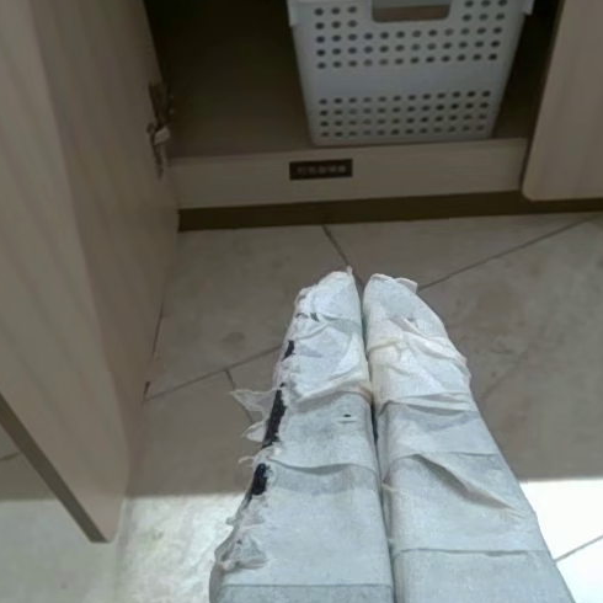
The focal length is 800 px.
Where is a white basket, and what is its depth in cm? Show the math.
Location: (404, 79)
Endpoints: (297, 59), (524, 17)
Span in the image = √((524 − 297)² + (59 − 17)²) = 231 px
Actual span ≈ 23.4 cm
Distance = focal length × actual span ÷ span in the image = 800 × 23.4 ÷ 231 = 81.0 cm
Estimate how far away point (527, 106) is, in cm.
90.1
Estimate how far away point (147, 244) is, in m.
0.801
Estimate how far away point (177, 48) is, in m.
1.068
